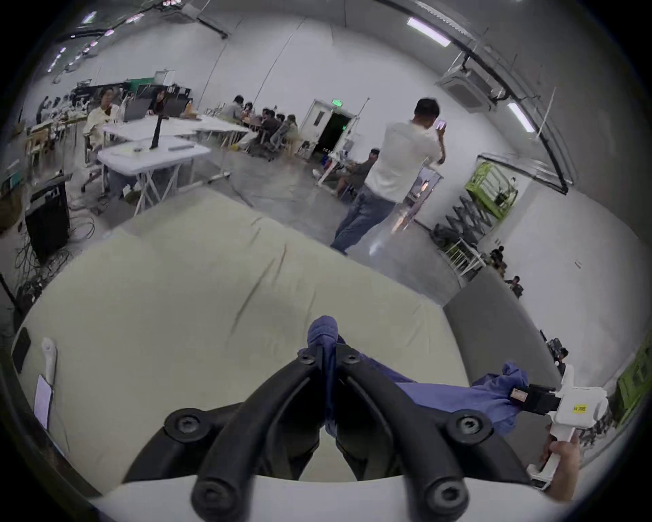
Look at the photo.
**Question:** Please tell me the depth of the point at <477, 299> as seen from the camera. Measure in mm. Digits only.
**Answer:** 1033

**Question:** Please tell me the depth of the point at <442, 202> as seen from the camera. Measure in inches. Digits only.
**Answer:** 245.3

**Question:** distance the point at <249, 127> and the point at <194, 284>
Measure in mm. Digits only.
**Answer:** 4553

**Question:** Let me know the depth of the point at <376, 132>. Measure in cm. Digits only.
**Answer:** 527.6

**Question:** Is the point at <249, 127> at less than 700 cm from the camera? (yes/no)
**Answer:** Yes.

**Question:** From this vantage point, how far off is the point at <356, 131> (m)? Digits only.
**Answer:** 5.336

